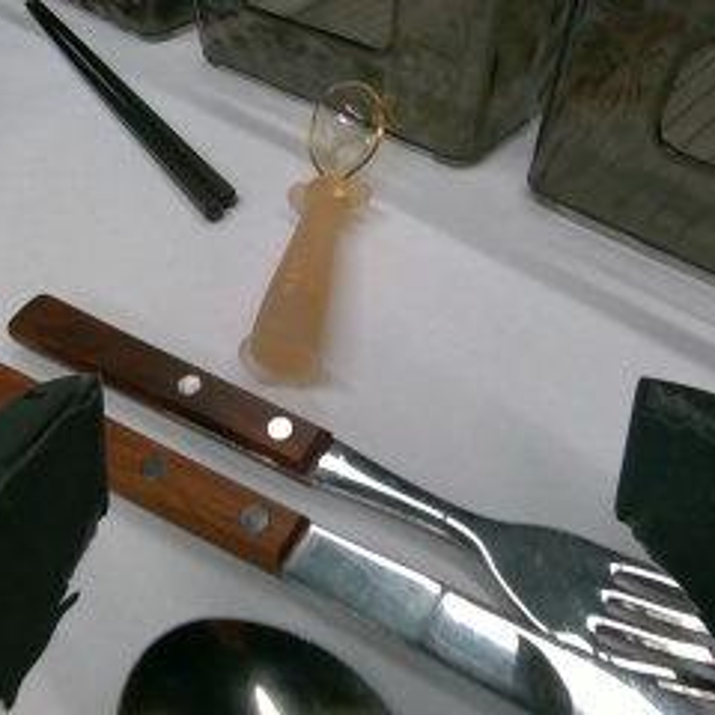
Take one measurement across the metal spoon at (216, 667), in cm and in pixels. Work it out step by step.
Physical span ~ 3.9 cm
Edge pixels: (132, 667), (353, 667)
Span in pixels = 353 - 132 = 221 px
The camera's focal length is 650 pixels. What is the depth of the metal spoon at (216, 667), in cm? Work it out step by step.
Depth = focal length * physical span / span in pixels = 650 * 3.9 / 221 = 11.5 cm
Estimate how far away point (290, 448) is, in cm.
14.7
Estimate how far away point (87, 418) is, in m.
0.084
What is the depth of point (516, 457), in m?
0.151
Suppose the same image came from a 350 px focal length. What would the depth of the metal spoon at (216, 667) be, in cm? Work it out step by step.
Depth = focal length * physical span / span in pixels = 350 * 3.9 / 221 = 6.2 cm
